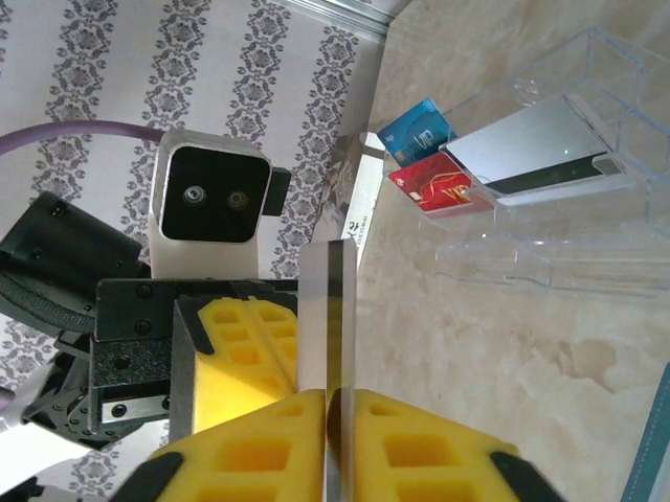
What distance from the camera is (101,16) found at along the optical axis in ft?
2.113

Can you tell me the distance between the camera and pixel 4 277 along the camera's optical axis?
0.203 m

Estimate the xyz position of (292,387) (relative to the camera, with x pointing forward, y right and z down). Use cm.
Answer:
(12.6, -1.3, 4.0)

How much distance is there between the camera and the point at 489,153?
0.744 ft

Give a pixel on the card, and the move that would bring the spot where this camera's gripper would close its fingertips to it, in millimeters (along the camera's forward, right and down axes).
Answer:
(327, 314), offset (-4, -2, -23)

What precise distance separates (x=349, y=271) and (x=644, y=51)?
27.7cm

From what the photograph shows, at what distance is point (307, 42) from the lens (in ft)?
2.424

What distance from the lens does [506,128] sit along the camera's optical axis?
0.665 feet

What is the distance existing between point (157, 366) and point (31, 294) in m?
0.097

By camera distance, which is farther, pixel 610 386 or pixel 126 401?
pixel 610 386

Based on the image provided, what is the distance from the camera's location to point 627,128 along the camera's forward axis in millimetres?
246

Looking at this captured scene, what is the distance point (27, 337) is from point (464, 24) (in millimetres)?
734

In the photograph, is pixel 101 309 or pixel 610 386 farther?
pixel 610 386

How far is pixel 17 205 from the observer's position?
2.110 ft

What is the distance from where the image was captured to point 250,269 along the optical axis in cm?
19.4

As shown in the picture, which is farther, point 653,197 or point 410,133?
point 410,133

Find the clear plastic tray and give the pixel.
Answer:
[544, 246]

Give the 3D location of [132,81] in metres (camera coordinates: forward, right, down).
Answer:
(0.668, -0.332, -0.286)

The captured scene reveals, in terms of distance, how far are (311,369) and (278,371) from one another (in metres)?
0.037
